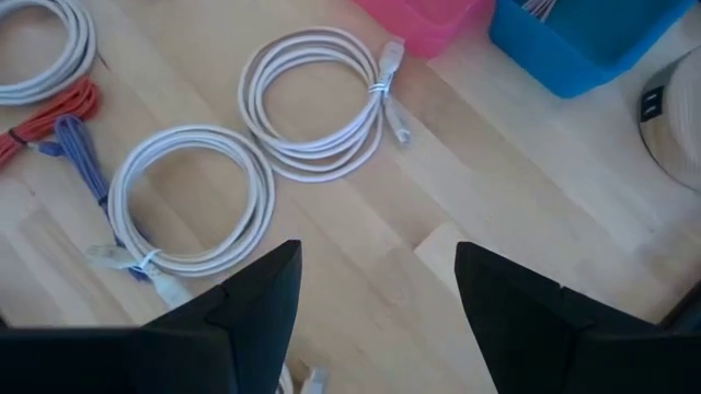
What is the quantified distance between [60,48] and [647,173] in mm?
612

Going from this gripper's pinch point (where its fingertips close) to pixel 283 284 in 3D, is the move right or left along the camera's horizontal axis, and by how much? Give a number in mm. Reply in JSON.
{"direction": "left", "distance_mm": 26}

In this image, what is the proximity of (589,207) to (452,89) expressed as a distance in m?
0.169

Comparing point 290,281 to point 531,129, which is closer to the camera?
point 290,281

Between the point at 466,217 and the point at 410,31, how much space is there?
0.182 meters

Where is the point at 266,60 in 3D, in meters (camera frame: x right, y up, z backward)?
(-0.083, 0.134, -0.354)

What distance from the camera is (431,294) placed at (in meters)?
0.320

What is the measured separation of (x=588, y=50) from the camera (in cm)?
35.2

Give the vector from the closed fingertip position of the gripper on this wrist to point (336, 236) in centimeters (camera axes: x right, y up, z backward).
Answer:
(-2.2, -2.1, -22.5)

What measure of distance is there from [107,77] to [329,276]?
31.5 cm

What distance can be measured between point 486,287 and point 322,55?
0.325 m

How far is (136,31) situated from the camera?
0.382m

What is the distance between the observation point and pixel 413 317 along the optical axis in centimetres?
31.8

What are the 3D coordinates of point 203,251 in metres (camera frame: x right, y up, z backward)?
(-0.139, -0.054, -0.338)

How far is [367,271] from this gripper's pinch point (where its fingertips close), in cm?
22.4

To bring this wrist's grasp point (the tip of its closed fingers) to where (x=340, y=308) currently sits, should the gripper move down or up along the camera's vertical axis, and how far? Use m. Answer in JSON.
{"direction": "down", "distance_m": 0.085}

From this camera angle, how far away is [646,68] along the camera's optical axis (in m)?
0.346

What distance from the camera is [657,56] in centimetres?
34.7

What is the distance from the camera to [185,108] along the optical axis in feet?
1.193

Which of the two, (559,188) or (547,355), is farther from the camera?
(559,188)

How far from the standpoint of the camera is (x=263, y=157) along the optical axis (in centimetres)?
34.0

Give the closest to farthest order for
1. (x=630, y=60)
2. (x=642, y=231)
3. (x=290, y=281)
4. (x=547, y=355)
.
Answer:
1. (x=547, y=355)
2. (x=290, y=281)
3. (x=630, y=60)
4. (x=642, y=231)

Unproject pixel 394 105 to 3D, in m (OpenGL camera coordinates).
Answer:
(0.044, 0.087, -0.345)

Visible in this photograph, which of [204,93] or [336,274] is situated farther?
[204,93]

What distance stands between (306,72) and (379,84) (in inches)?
3.21

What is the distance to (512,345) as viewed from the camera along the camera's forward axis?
0.077 metres

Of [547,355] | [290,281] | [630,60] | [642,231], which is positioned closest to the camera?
[547,355]
